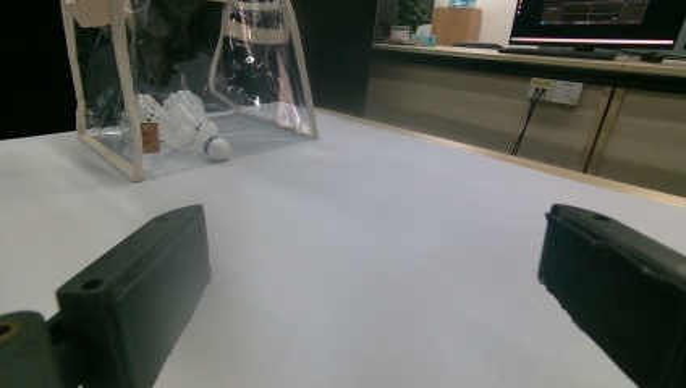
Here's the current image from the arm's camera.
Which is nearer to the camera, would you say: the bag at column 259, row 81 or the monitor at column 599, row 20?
The bag is closer.
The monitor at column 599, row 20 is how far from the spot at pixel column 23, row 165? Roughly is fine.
The distance is about 186 cm.
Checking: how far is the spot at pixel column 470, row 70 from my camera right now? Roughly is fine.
150 cm or so.
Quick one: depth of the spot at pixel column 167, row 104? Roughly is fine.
Its depth is about 37 cm.
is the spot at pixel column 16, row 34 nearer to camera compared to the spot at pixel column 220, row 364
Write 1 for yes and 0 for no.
0
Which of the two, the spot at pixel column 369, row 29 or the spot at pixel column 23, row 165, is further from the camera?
I'd go with the spot at pixel column 369, row 29.
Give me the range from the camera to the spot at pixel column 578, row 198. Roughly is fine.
Close to 36 cm.
